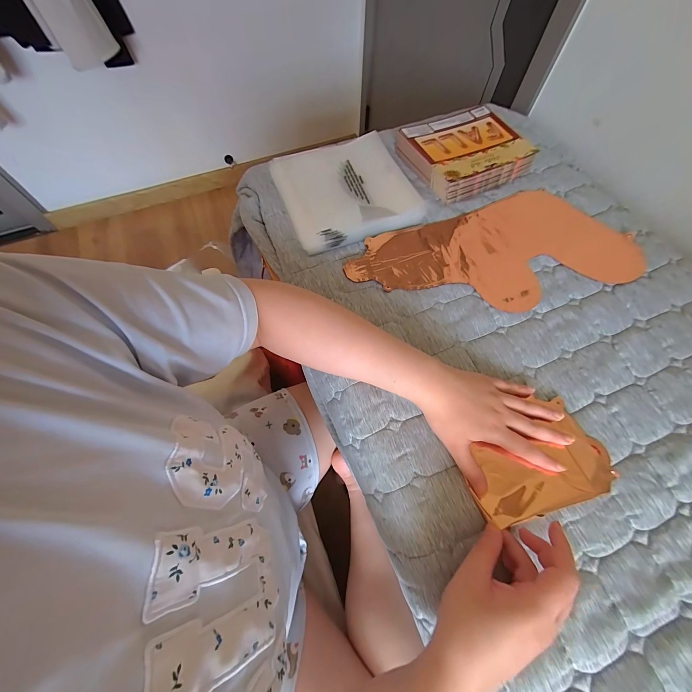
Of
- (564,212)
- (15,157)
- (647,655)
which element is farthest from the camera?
(15,157)

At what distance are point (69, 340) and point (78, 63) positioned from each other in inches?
47.22

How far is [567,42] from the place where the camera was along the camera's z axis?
2.192ft

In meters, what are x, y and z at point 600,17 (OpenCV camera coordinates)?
(0.532, -0.686, 0.613)

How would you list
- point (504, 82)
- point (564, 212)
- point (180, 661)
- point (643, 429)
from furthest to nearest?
point (504, 82) > point (564, 212) > point (643, 429) > point (180, 661)

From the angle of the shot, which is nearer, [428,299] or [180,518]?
[180,518]

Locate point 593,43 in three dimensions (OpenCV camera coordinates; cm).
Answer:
(53.8, -65.6, 63.6)

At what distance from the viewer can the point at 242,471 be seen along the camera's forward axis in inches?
11.27

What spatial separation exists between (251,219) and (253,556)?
474mm

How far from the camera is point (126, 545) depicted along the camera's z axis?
17.6 centimetres

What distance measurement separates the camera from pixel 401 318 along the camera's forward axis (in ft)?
1.37

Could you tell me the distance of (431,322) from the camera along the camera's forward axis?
0.41 meters

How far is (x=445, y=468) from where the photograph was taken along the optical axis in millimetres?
335

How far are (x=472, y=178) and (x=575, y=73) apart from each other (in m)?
0.49

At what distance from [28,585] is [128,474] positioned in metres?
0.07

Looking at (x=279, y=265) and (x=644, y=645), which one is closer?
(x=644, y=645)

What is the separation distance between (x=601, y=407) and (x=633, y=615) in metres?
0.20

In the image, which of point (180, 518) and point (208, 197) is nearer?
point (180, 518)

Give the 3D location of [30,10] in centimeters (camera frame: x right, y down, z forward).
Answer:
(-76.9, -81.7, 71.5)

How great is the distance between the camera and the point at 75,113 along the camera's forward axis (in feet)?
3.67

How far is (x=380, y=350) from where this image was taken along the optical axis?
0.33 metres

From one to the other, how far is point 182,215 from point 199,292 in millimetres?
1415

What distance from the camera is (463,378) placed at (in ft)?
1.10
